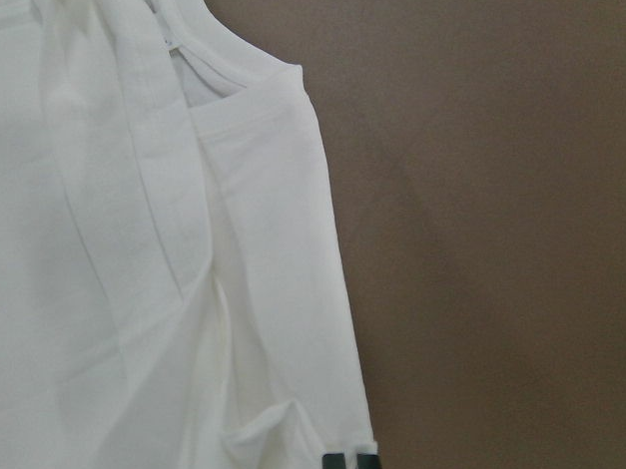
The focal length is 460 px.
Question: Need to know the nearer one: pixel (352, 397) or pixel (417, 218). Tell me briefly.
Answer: Going with pixel (352, 397).

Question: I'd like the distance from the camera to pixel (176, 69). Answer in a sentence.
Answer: I'd estimate 28 centimetres.

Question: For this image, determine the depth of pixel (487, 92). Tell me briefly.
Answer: About 28 centimetres from the camera.

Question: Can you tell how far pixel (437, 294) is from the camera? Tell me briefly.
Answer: Approximately 25 centimetres.

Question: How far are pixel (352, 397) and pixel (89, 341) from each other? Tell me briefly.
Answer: approx 15 centimetres

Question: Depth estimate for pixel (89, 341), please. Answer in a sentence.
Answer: Its depth is about 25 centimetres.

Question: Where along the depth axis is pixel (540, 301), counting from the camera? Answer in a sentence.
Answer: I'd estimate 25 centimetres.

